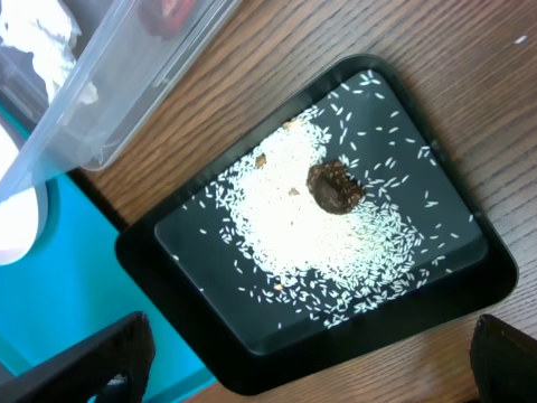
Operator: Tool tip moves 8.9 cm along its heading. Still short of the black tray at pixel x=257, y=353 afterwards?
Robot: yes
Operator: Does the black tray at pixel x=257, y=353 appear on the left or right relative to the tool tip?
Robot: left
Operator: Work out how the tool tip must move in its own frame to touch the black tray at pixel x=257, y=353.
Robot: left by 5.3 cm, down by 21.7 cm, forward by 19.2 cm
